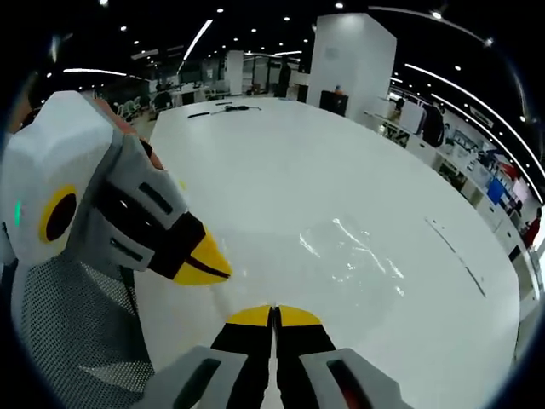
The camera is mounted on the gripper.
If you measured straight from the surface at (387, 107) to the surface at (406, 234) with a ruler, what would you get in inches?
About 92.8 in, straight-line.
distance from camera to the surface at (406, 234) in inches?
The camera is 11.3 in from the surface at (406, 234).
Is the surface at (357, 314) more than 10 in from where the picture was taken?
nope
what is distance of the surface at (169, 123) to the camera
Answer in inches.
Looks like 28.2 in.
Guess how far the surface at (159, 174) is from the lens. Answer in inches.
That's 3.6 in.
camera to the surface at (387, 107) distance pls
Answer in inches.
Its depth is about 65.7 in.
